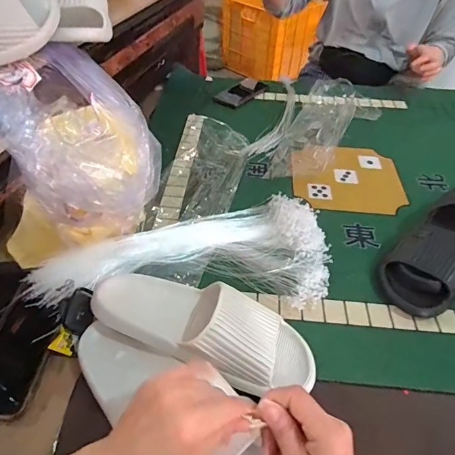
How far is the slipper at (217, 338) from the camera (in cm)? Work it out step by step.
Edge pixels: (106, 278), (315, 379)
Real size parallel to the image plane ≈ 27.1 cm
Size in pixels = sqrt((315 - 106)^2 + (379 - 278)^2) = 232 px
Focal length ≈ 390 px
Depth = focal length * real size / size in pixels = 390 * 27.1 / 232 = 45.6 cm
